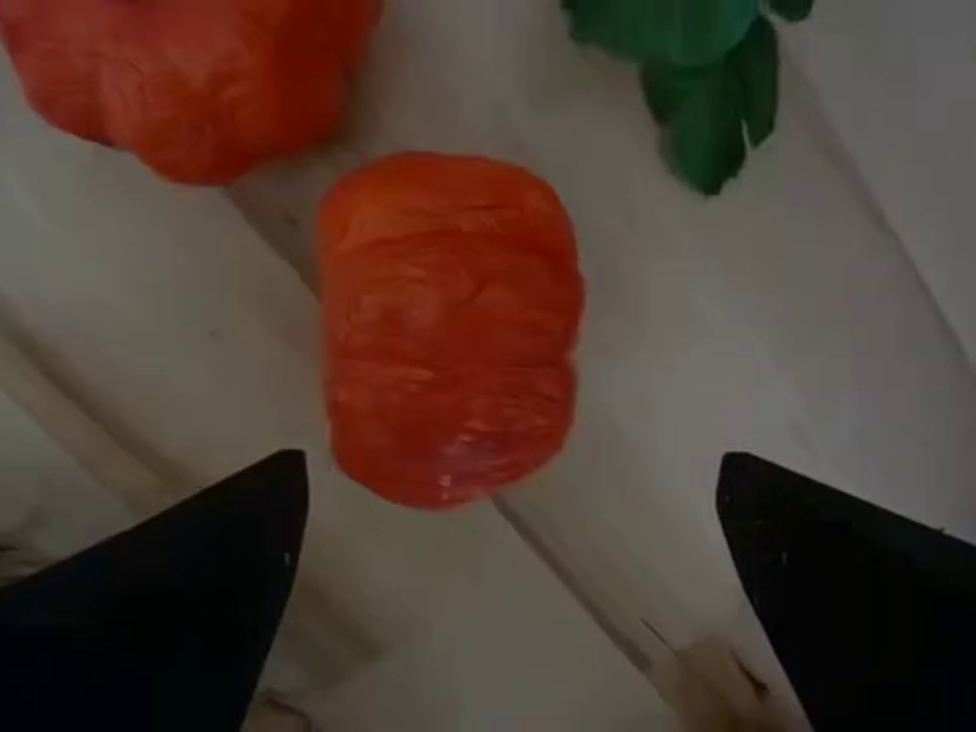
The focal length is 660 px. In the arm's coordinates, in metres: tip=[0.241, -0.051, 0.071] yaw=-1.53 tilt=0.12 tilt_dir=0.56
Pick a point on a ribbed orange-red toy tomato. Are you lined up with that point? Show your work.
Ribbed orange-red toy tomato: pixel (446, 324)
Going straight down, the gripper lands at: (523, 446)
Offset right in the image ≈ -0.015 m
Offset up in the image ≈ 0.025 m
Image right, in the arm's axes = (cos(yaw), sin(yaw)) = (cos(-1.53), sin(-1.53)) = (0.041, -0.999)
Image up, in the arm's axes = (-sin(yaw), cos(yaw)) = (0.999, 0.041)
Move = offset right × image right + offset up × image up = -0.015 × (0.041, -0.999) + 0.025 × (0.999, 0.041) = (0.024, 0.016) m
Target = tip + move = (0.241, -0.051) + (0.024, 0.016) = (0.265, -0.035) m
Length of the move = √(0.024² + 0.016²) = 0.029 m
Lined up (within 0.02 m)? 0.029 ≥ 0.02, so no
